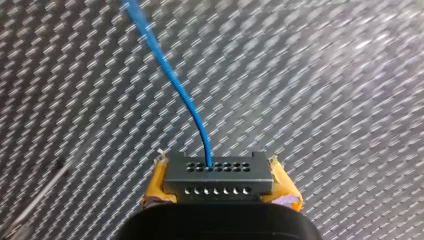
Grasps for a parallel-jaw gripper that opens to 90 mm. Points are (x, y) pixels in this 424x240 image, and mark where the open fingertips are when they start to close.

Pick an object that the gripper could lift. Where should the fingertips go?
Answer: [[47, 170], [67, 183]]

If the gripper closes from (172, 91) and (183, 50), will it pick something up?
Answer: Yes

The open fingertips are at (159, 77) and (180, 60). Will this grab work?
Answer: Yes

